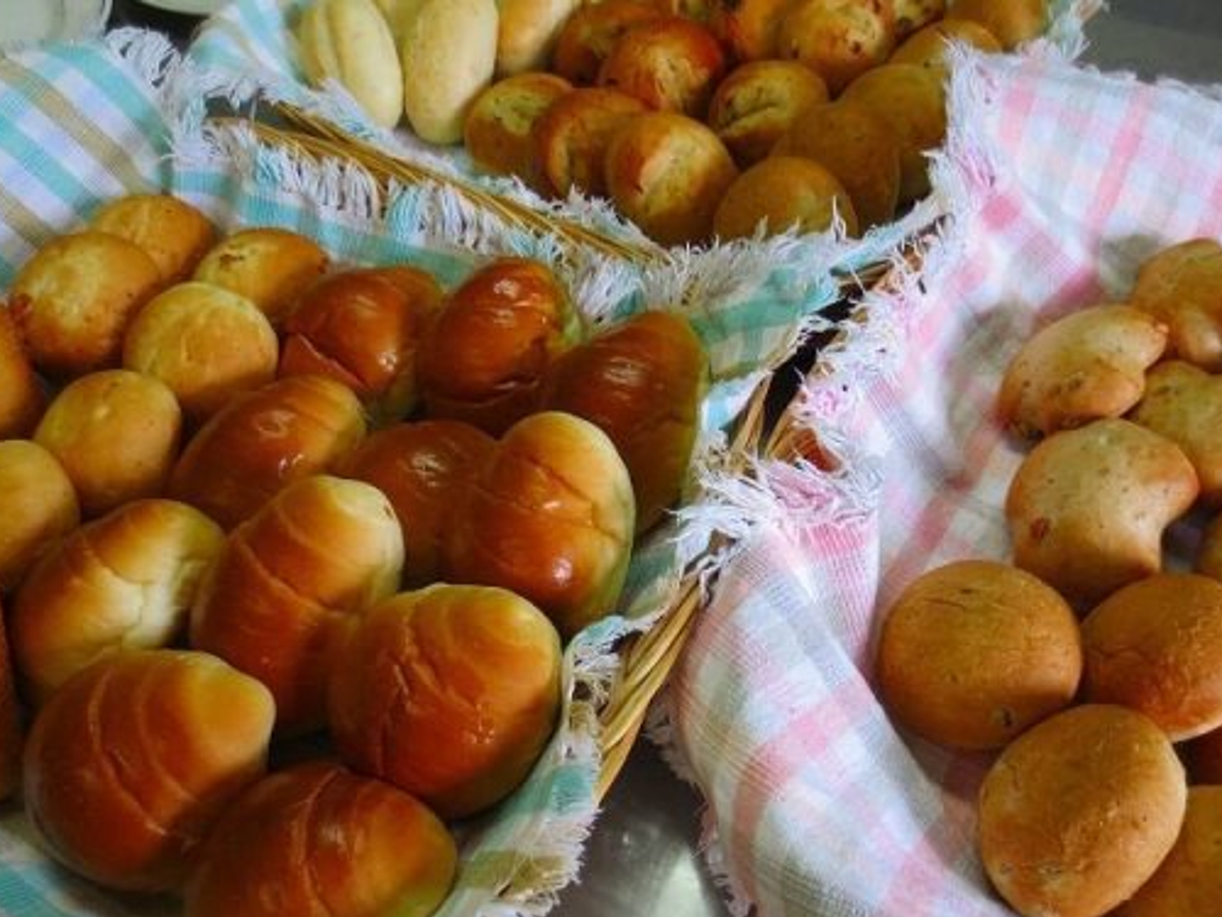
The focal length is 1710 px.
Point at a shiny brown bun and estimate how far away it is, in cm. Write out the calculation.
Location: (299, 590)
Edge pixels: (252, 676), (355, 480)
Apparent size = √((355 − 252)² + (676 − 480)²) = 221 px
Real size ≈ 7.5 cm
Depth = focal length × real size ÷ apparent size = 1710 × 7.5 ÷ 221 = 58.0 cm
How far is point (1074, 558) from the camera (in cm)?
68.1
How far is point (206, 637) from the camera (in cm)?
57.9
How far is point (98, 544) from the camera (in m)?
0.597
